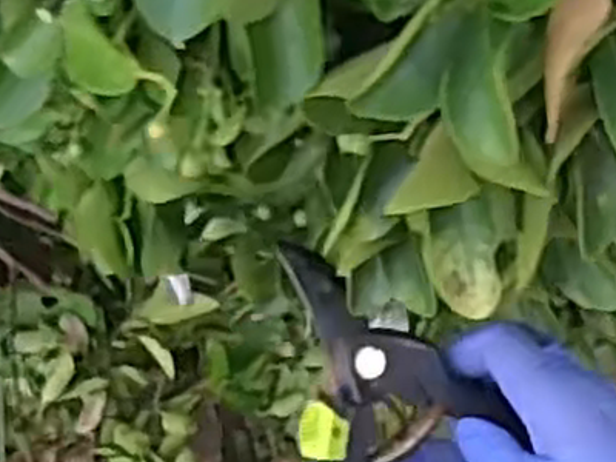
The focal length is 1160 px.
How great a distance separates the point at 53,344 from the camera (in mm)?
1077

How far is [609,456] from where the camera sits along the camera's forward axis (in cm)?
39.8

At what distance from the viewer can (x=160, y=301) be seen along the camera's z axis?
1.035 metres

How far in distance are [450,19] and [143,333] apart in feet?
2.588

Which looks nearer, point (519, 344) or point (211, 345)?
point (519, 344)

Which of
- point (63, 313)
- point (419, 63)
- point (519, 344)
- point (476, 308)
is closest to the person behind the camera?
point (419, 63)

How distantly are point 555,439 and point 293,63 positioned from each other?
168 mm

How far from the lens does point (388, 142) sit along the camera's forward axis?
1.100ft

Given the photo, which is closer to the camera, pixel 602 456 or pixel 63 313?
pixel 602 456

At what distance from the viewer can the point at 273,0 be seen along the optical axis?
331 mm

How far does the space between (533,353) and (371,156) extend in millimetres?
135

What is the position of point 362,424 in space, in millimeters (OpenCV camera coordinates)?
(21, 73, 436)

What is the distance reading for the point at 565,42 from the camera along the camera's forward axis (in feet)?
0.894

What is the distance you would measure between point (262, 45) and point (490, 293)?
9.5cm

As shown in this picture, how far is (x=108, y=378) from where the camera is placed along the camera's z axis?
1.114 meters

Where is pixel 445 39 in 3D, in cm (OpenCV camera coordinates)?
(3.3, -4.6, 27.8)

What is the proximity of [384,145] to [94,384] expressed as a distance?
2.722 ft

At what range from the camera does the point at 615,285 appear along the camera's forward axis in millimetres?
396

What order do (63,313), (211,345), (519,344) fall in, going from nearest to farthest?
(519,344)
(63,313)
(211,345)

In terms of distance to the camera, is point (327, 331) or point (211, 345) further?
point (211, 345)

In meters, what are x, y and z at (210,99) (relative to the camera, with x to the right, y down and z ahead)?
(-0.032, -0.043, 0.389)

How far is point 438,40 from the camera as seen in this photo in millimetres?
278

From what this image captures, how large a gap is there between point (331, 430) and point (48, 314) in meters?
0.683
